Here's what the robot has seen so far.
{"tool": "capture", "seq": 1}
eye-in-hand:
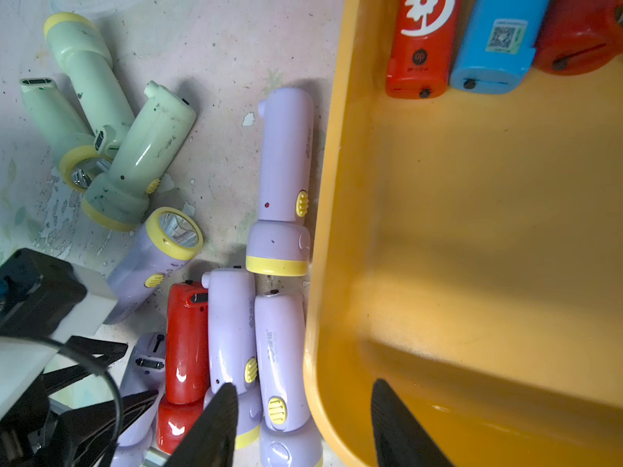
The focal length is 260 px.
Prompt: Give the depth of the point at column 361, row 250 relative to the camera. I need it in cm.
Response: The picture puts the point at column 361, row 250 at a depth of 19.0 centimeters.

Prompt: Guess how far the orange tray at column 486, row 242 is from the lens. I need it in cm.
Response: Along the camera's viewing axis, the orange tray at column 486, row 242 is 17.6 centimeters out.

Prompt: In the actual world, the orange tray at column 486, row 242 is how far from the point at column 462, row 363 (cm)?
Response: The 3D distance between the orange tray at column 486, row 242 and the point at column 462, row 363 comes to 7.7 centimeters.

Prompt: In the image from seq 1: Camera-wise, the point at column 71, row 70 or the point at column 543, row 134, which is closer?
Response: Checking the point at column 71, row 70 against the point at column 543, row 134, the one with less depth is the point at column 543, row 134.

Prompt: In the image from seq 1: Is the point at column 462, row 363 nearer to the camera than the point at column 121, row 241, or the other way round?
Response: Of the point at column 121, row 241 and the point at column 462, row 363, nearest the camera position is the point at column 462, row 363.

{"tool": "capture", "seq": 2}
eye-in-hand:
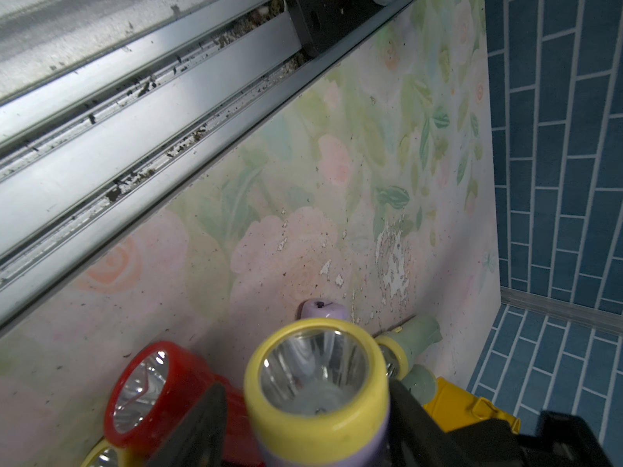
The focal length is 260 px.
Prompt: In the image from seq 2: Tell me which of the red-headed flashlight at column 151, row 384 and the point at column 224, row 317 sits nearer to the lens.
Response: The nearer to the camera, of the red-headed flashlight at column 151, row 384 and the point at column 224, row 317, is the red-headed flashlight at column 151, row 384.

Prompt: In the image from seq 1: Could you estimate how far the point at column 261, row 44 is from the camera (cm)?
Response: From where the picture was taken, the point at column 261, row 44 is about 22.2 centimeters away.

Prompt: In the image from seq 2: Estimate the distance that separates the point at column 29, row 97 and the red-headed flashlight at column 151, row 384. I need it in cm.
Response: The segment joining the point at column 29, row 97 and the red-headed flashlight at column 151, row 384 has a length of 13.0 centimeters.

